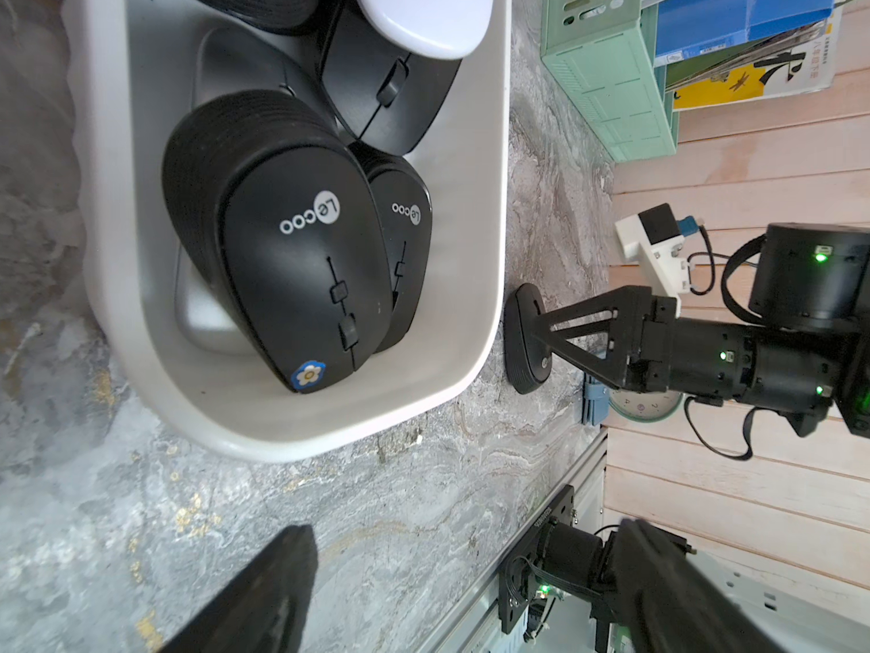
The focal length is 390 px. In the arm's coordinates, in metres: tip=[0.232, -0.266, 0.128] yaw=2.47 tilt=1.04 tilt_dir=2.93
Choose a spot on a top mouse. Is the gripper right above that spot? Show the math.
Top mouse: at (385, 86)
Spot straight below the gripper: (230, 437)
Error right in the image ≈ 0.042 m
Error up in the image ≈ 0.133 m
Image right, in the arm's axes = (cos(yaw), sin(yaw)) = (cos(2.47), sin(2.47)) = (-0.783, 0.622)
Image up, in the arm's axes = (-sin(yaw), cos(yaw)) = (-0.622, -0.783)
Move = error right * image right + error up * image up = 0.042 * (-0.783, 0.622) + 0.133 * (-0.622, -0.783) = (-0.116, -0.078) m
Goal = tip + move = (0.232, -0.266) + (-0.116, -0.078) = (0.116, -0.344) m
Length of the move = sqrt((-0.116)^2 + (-0.078)^2) = 0.140 m
Lined up (within 0.02 m)? 0.140 >= 0.02, so no
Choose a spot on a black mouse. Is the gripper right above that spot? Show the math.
Black mouse: at (270, 206)
Spot straight below the gripper: (230, 437)
Error right in the image ≈ -0.015 m (measured parallel to the ground, though from here the point appears right of the landing spot)
Error up in the image ≈ 0.079 m
Image right, in the arm's axes = (cos(yaw), sin(yaw)) = (cos(2.47), sin(2.47)) = (-0.783, 0.622)
Image up, in the arm's axes = (-sin(yaw), cos(yaw)) = (-0.622, -0.783)
Move = error right * image right + error up * image up = -0.015 * (-0.783, 0.622) + 0.079 * (-0.622, -0.783) = (-0.037, -0.071) m
Goal = tip + move = (0.232, -0.266) + (-0.037, -0.071) = (0.195, -0.337) m
Length of the move = sqrt((-0.037)^2 + (-0.071)^2) = 0.080 m
Lined up (within 0.02 m)? 0.080 >= 0.02, so no
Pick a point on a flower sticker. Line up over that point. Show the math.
Flower sticker: at (308, 376)
Spot straight below the gripper: (230, 437)
Error right in the image ≈ 0.009 m
Error up in the image ≈ 0.027 m
Image right, in the arm's axes = (cos(yaw), sin(yaw)) = (cos(2.47), sin(2.47)) = (-0.783, 0.622)
Image up, in the arm's axes = (-sin(yaw), cos(yaw)) = (-0.622, -0.783)
Move = error right * image right + error up * image up = 0.009 * (-0.783, 0.622) + 0.027 * (-0.622, -0.783) = (-0.024, -0.016) m
Goal = tip + move = (0.232, -0.266) + (-0.024, -0.016) = (0.208, -0.282) m
Length of the move = sqrt((-0.024)^2 + (-0.016)^2) = 0.029 m
Already lined up (within 0.02 m)? 0.029 >= 0.02, so no
